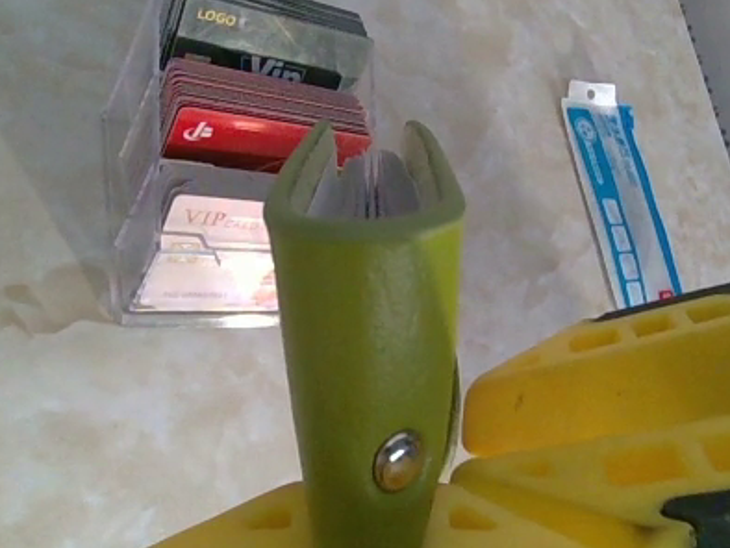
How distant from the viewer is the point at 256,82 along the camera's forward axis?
0.920 feet

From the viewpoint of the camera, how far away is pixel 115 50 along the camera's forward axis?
32.5 cm

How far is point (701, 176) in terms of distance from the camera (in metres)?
0.616

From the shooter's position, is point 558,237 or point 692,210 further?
point 692,210

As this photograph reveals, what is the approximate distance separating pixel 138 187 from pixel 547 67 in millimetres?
352

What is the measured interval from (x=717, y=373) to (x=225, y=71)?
20.5 cm

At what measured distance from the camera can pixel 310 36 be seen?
0.972 ft

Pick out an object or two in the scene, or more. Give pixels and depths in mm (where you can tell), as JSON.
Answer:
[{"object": "clear stand", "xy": [134, 208]}, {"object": "credit cards", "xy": [258, 130], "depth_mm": 276}]

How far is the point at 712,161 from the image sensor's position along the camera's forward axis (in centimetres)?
63.5

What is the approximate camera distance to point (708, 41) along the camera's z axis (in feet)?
2.442

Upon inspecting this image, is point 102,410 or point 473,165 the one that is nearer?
point 102,410

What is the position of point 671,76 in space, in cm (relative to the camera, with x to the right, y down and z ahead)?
(27.0, -17.4, 63.7)

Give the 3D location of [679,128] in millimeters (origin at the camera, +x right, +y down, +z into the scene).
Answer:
(267, -124, 616)

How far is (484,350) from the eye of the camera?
40.7 centimetres

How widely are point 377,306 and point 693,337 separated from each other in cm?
9.9

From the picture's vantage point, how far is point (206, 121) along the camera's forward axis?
0.866 feet

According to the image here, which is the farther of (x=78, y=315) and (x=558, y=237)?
(x=558, y=237)

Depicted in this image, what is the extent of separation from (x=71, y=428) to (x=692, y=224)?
1.618 feet
